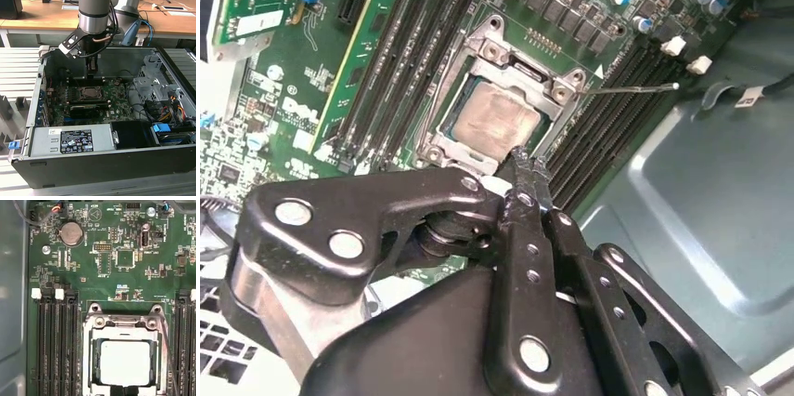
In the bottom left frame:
- Distance (the cover at pixel (125,327), the green board at pixel (163,268)): 63 millimeters
- distance from camera to the green board at pixel (163,268): 230 millimeters
- the surface at (25,376) to the cpu at pixel (126,363) straight line: 95 millimeters
- the cover at pixel (125,327) z distance from camera: 228 millimeters
- the cpu at pixel (126,363) depth (from camera): 227 millimeters
- depth of the surface at (127,304): 234 millimeters
